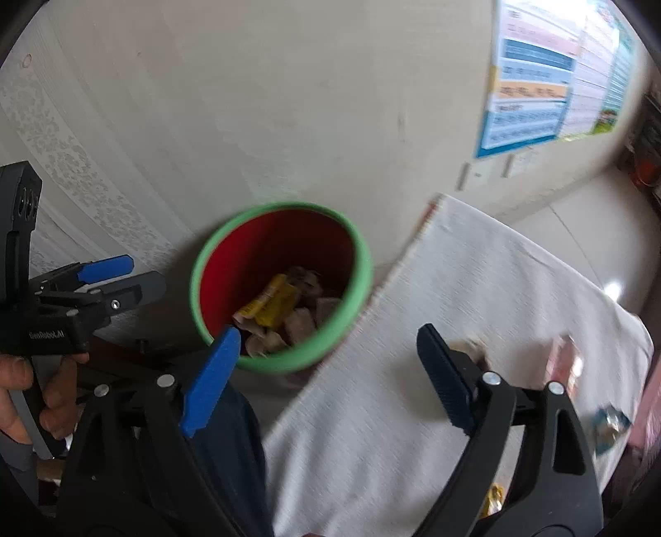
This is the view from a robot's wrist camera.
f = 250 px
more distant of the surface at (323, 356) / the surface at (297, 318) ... The surface at (297, 318).
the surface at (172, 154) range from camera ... 26.6 cm.
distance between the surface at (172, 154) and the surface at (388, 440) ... 42.7 cm.
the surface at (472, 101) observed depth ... 33.0 cm.
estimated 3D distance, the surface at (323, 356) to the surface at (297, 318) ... 14.3 cm.
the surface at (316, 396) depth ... 24.8 cm.
